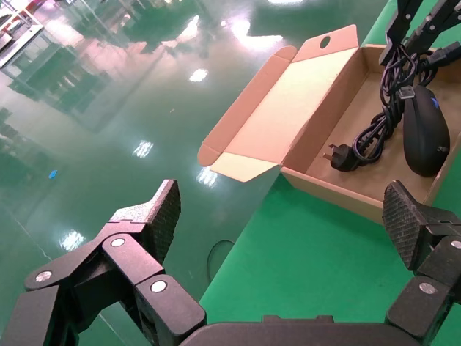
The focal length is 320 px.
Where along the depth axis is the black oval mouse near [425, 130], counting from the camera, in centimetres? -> The depth is 33.6 cm.
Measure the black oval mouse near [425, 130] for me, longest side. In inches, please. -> Maybe 4.0 in.
